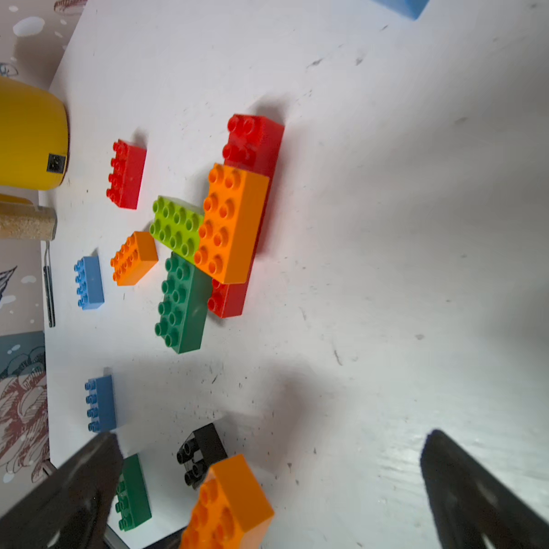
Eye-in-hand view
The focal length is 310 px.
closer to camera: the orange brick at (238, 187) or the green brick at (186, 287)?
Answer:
The orange brick
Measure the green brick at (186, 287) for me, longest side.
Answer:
6.3 centimetres
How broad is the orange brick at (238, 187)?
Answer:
3.5 centimetres
